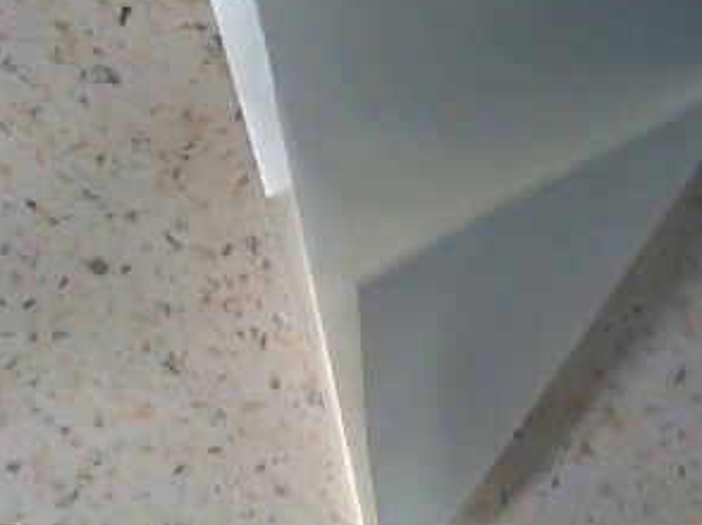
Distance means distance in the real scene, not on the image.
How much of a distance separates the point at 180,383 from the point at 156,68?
62 millimetres

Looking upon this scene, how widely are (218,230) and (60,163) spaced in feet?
0.106

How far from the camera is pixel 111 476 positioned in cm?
19.3

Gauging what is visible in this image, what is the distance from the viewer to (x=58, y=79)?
17.2 cm

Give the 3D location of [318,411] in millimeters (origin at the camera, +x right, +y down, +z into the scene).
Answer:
(-7, 30, 190)

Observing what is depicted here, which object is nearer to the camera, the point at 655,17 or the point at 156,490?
the point at 655,17

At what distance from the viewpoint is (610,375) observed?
188mm

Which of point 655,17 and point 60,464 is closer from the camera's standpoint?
point 655,17

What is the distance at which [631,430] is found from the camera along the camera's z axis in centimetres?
19.1

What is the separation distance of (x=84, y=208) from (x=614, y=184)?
0.331 feet

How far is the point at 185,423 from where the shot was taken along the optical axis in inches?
7.48

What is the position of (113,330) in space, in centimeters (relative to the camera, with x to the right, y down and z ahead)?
(-4.7, 1.3, 18.5)

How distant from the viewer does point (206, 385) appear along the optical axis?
18.8 centimetres

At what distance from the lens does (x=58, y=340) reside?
185 millimetres

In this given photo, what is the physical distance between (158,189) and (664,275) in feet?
0.327

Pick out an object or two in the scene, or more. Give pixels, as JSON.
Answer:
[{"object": "white folded paper plane", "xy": [509, 99]}]

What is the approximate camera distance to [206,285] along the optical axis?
0.183m
